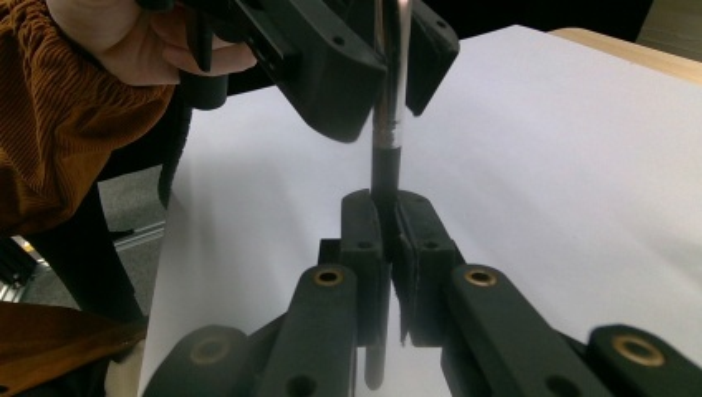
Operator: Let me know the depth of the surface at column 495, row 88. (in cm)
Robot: That's 39.0 cm.
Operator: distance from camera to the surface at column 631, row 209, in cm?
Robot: Approximately 23.7 cm.
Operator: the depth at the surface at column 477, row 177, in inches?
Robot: Around 11.2 in.
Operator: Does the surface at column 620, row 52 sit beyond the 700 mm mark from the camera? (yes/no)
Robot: no
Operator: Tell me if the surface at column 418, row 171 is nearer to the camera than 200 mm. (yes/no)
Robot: no
